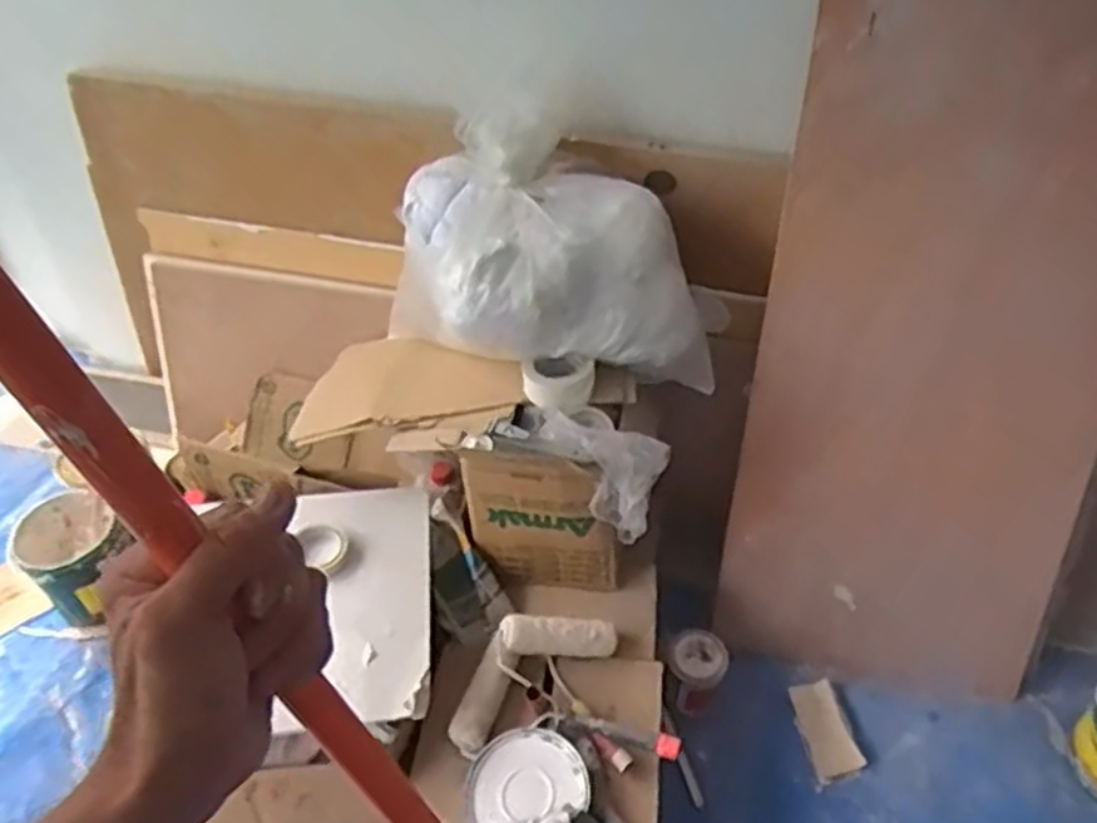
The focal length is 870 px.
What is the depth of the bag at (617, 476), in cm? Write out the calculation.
Edge pixels: (509, 423), (644, 534)
True span ≈ 26.3 cm
Apparent span = sqrt((644 - 509)^2 + (534 - 423)^2) = 175 px
Depth = focal length * true span / apparent span = 870 * 26.3 / 175 = 130.7 cm
